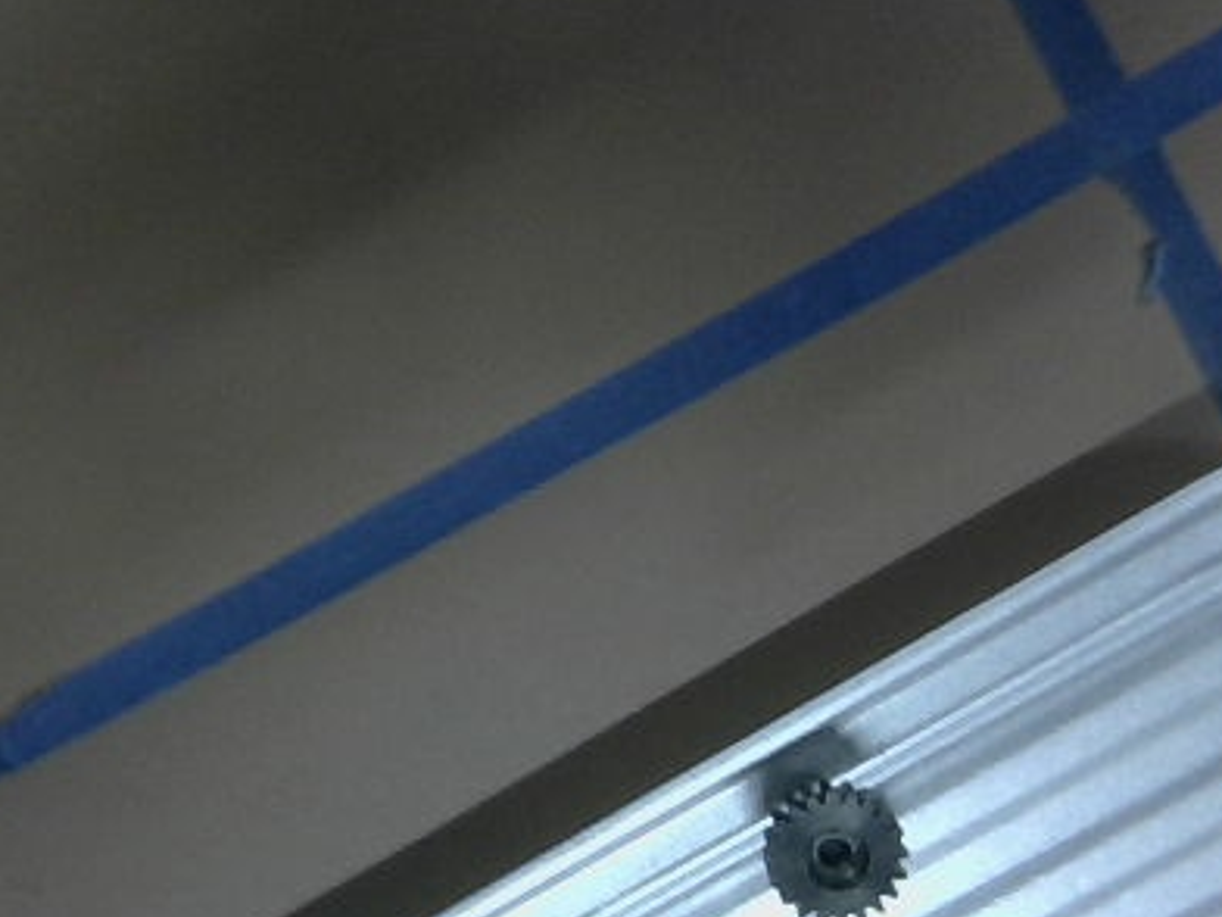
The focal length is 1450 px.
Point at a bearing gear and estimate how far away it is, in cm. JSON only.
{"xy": [837, 856], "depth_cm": 21.9}
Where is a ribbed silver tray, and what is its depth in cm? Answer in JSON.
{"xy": [1195, 778], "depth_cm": 22.6}
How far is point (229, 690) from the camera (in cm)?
23.5
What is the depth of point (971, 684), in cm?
22.6
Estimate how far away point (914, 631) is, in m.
0.23
